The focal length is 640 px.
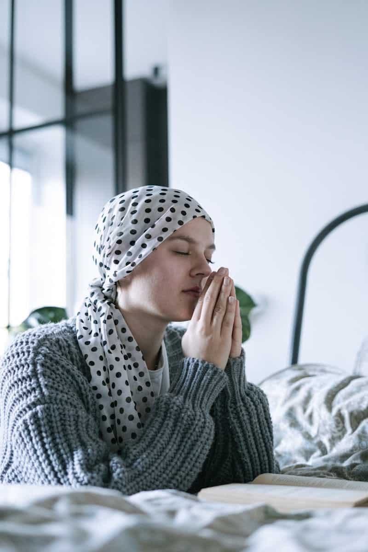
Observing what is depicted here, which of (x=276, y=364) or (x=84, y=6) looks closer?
(x=276, y=364)

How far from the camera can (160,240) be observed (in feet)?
4.19

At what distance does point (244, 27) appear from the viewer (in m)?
2.67

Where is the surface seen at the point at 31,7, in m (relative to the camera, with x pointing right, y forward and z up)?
(-0.78, 3.26, 1.38)

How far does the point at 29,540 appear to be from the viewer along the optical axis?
0.49 metres

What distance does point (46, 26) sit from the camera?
3262mm

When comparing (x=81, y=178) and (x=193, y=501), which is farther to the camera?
(x=81, y=178)

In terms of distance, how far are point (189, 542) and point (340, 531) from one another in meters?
0.14

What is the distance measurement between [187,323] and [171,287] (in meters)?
1.31

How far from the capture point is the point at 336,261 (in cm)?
236

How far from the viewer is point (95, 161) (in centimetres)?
323

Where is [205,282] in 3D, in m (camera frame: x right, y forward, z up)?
(0.04, 1.31, -0.01)

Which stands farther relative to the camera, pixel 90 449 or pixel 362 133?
pixel 362 133

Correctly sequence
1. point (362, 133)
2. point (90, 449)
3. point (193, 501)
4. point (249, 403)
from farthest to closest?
point (362, 133), point (249, 403), point (90, 449), point (193, 501)

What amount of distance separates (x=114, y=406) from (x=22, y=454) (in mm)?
214

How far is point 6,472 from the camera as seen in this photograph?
1.13 metres

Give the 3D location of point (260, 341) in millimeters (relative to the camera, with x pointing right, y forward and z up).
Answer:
(299, 2500, -257)

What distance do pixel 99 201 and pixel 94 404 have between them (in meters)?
2.13

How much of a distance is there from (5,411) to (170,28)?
7.33 ft

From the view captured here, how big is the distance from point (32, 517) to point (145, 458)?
1.70 feet

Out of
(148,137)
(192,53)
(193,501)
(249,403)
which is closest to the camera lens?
(193,501)

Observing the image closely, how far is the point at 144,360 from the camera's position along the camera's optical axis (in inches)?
53.2

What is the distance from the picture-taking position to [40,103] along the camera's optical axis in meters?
3.29
